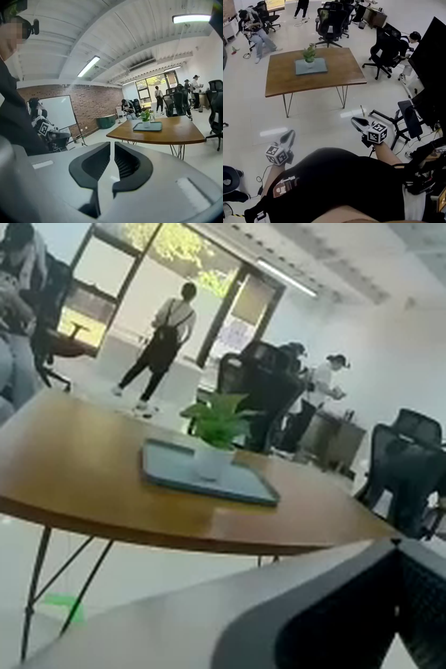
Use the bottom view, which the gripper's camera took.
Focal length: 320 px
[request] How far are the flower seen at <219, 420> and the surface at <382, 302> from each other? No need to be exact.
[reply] Straight line: 486 cm.
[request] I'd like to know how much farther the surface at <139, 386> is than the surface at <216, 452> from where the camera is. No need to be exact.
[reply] Roughly 376 cm.
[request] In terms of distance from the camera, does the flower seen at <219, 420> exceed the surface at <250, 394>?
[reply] no
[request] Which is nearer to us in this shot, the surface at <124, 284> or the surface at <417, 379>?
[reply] Closer: the surface at <417, 379>
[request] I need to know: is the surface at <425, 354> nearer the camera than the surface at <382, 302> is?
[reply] yes
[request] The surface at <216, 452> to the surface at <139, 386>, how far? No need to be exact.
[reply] That's roughly 399 cm.
